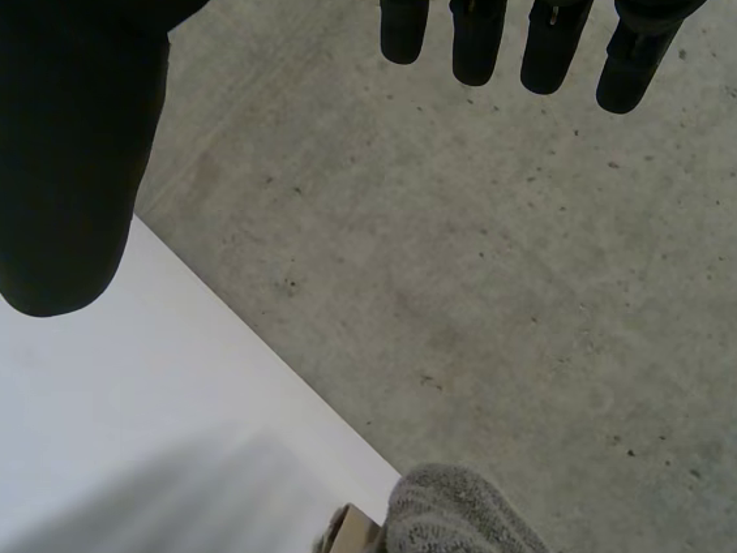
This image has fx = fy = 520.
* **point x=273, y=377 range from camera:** 57.3 cm
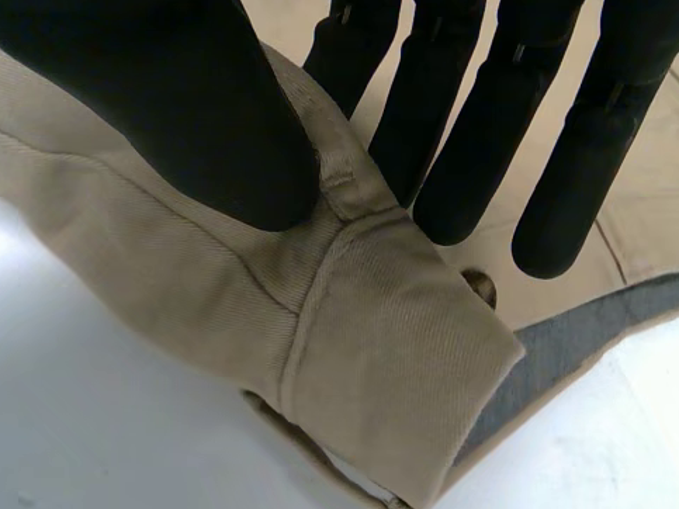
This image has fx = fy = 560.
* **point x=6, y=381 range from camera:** 13.9 cm
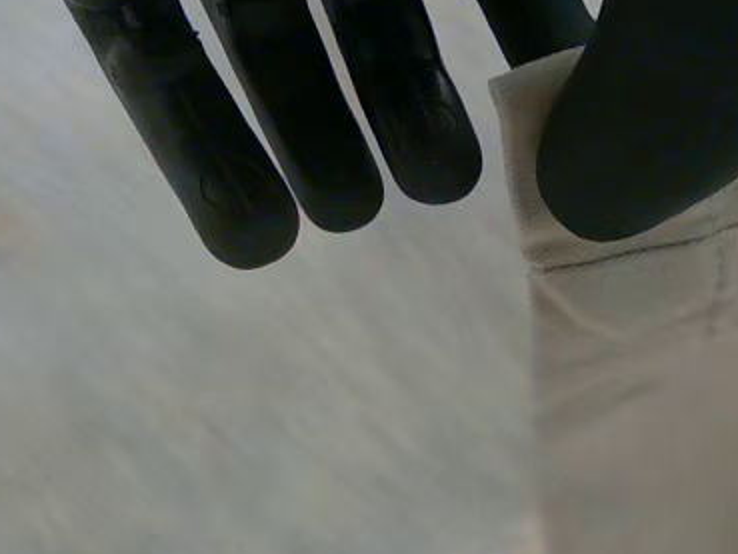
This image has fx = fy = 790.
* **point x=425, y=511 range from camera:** 59.8 cm
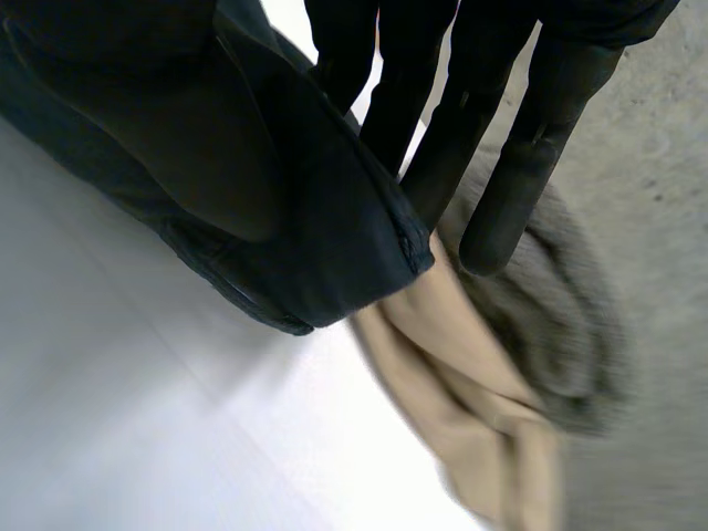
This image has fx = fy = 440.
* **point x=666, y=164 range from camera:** 55.5 cm
